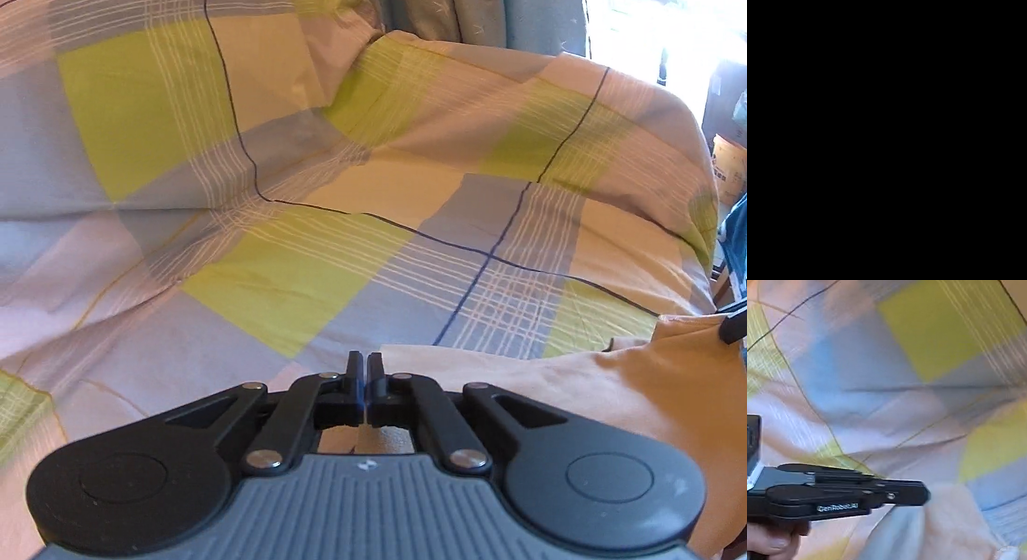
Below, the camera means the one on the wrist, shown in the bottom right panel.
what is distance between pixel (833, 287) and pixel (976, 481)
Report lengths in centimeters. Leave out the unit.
37.9
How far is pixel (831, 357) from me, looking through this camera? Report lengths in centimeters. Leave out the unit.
61.3
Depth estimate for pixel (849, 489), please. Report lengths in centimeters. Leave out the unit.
32.2
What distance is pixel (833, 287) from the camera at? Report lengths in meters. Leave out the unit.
0.599
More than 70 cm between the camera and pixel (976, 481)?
No.
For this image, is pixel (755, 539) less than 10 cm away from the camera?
No.
